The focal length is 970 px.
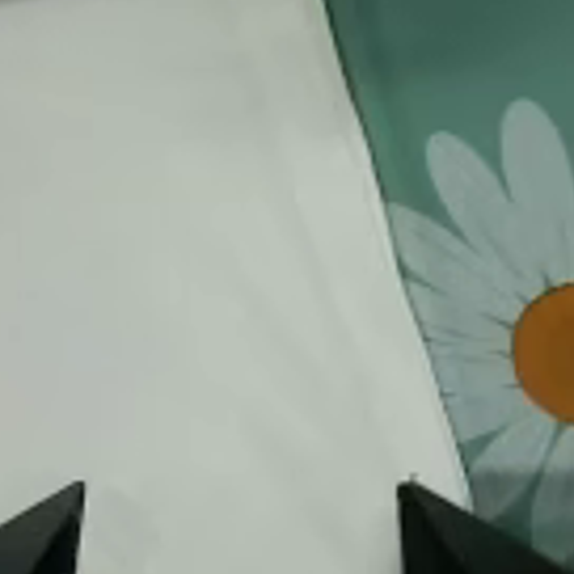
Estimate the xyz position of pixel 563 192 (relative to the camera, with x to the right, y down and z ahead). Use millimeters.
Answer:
(58, -20, 210)

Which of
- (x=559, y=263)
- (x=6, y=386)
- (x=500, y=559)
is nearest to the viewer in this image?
(x=500, y=559)

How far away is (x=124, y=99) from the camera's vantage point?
0.820 feet

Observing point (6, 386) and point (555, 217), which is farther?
point (6, 386)

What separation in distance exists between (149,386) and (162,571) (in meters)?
0.070

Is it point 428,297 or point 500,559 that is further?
point 428,297

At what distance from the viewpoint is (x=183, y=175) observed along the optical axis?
250 mm

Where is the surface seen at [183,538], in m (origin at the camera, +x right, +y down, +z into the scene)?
(-0.033, 0.080, 0.302)

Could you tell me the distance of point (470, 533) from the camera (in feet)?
0.548

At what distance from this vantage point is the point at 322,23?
21.8cm

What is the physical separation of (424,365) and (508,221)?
44mm

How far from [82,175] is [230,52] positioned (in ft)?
0.197

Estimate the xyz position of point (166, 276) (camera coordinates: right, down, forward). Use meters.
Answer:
(-0.033, -0.003, 0.265)

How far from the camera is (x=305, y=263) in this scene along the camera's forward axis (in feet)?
0.801

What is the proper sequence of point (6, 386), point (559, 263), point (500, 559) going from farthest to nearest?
point (6, 386)
point (559, 263)
point (500, 559)

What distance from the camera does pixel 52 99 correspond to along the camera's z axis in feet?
0.853

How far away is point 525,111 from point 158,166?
3.75 inches

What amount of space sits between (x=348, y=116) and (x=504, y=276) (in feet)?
0.168

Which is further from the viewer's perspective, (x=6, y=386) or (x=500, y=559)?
(x=6, y=386)

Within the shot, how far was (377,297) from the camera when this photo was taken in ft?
0.787

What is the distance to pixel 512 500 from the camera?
0.808ft

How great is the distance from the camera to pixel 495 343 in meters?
0.231
